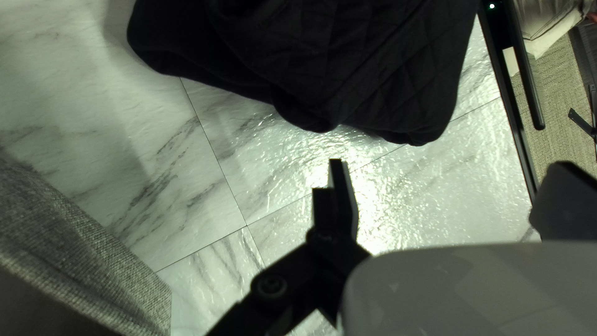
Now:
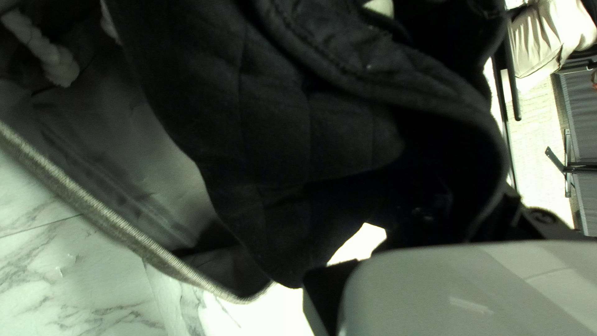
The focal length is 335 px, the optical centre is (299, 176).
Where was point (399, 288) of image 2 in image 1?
on the gripper
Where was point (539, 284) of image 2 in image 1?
on the gripper
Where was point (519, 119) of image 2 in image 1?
[542, 125]
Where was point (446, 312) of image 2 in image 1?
on the gripper
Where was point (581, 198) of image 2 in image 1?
out of view
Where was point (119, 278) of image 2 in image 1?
out of view
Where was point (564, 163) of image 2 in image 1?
[592, 124]
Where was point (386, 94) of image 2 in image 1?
moved
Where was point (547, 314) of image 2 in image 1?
on the gripper
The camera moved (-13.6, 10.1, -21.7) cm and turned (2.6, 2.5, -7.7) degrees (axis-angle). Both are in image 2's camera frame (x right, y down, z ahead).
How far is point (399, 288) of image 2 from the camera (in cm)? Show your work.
Match in image 1: it moves with the camera, so can't triangulate
Depth ≈ 6.8 cm
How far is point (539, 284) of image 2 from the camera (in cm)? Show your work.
Match in image 1: it moves with the camera, so can't triangulate
Depth ≈ 6.7 cm
